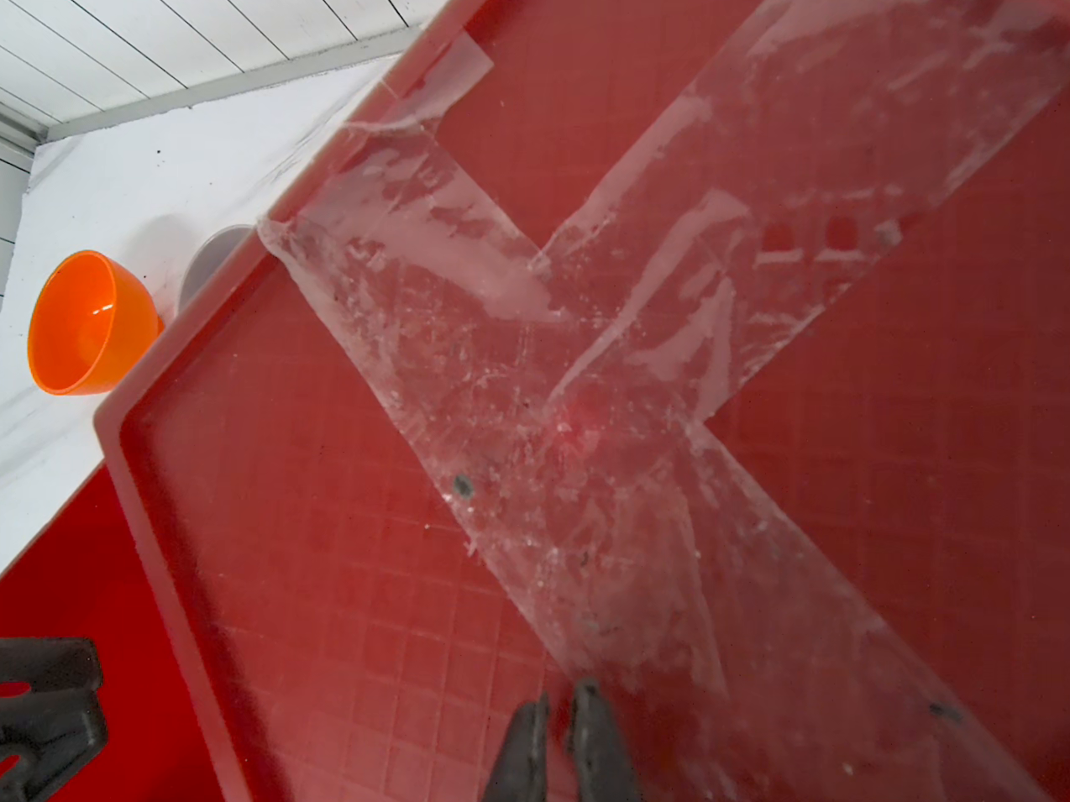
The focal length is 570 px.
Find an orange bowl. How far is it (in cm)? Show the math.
Location: (118, 322)
Edge pixels: (36, 383), (132, 274)
Size in pixels = sqrt((132 - 36)^2 + (383 - 274)^2) = 145 px
Actual size ≈ 11.6 cm
Depth = focal length * actual size / size in pixels = 570 * 11.6 / 145 = 45.6 cm
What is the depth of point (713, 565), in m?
0.089
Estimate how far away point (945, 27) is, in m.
0.096
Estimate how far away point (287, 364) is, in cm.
14.0
